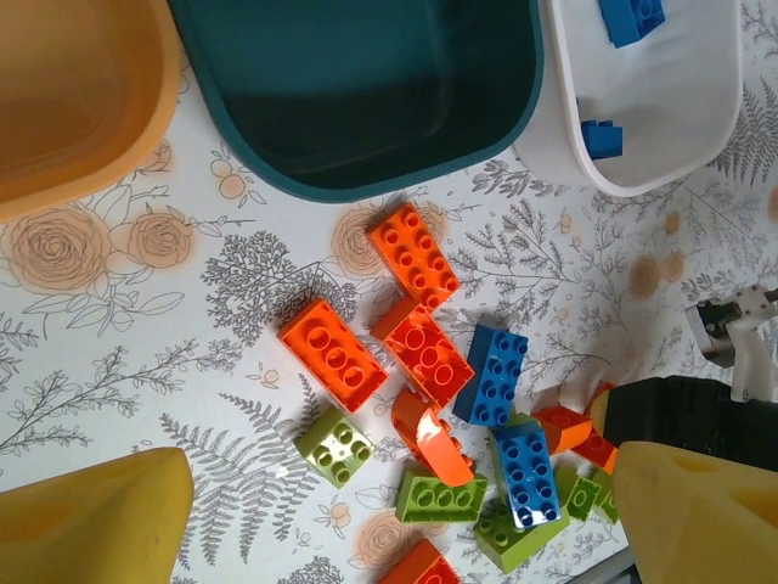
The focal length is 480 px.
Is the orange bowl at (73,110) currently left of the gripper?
yes

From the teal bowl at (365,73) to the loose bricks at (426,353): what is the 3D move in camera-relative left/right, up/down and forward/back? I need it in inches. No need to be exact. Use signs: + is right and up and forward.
(1, -6, 1)

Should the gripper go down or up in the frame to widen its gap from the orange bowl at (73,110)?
down

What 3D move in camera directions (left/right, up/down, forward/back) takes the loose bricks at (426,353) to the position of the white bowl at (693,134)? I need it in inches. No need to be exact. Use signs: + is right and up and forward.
(7, 6, 1)

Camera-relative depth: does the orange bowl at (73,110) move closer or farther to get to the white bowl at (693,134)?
farther

